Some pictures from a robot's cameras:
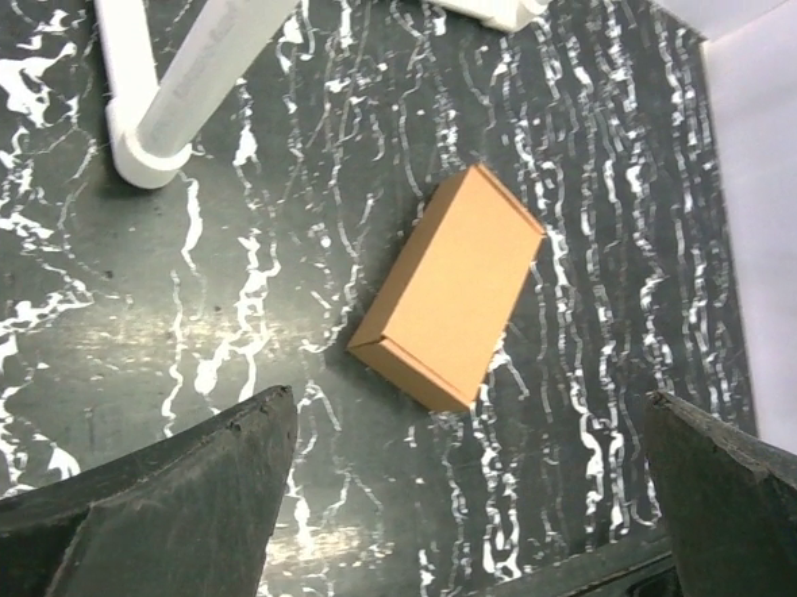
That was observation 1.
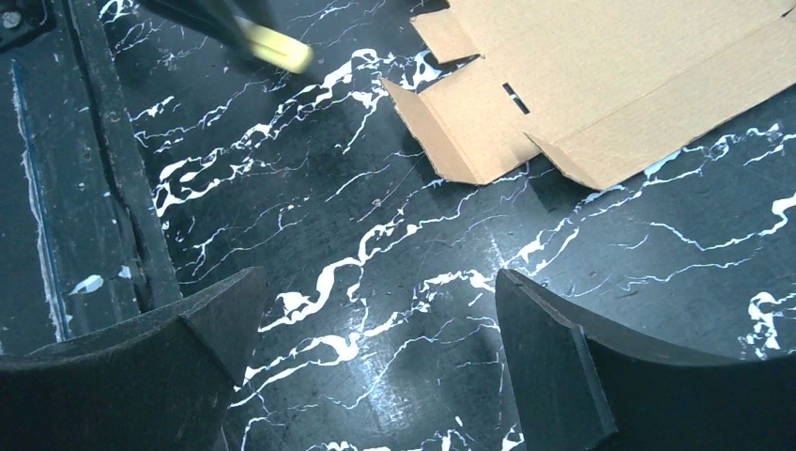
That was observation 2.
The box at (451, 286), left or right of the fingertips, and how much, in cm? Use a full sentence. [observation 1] The arm's lateral step to align the jaws with the box at (451, 286) is 1.7 cm left.
